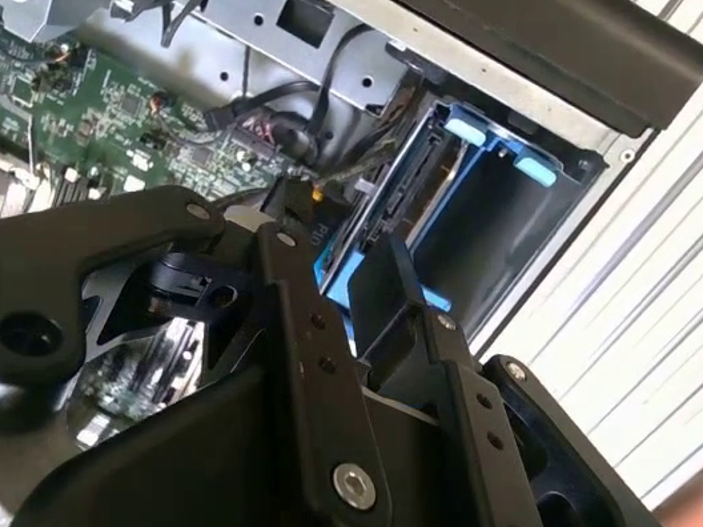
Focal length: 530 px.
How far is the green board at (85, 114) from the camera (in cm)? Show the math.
Physical size: about 8.7 cm
Edges: (64, 167), (110, 56)
Apparent size = sqrt((110 - 64)^2 + (167 - 56)^2) = 120 px
Depth = focal length * physical size / apparent size = 530 * 8.7 / 120 = 38.4 cm
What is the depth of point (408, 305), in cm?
12.1
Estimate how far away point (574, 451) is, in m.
0.094
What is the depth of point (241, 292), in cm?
10.8
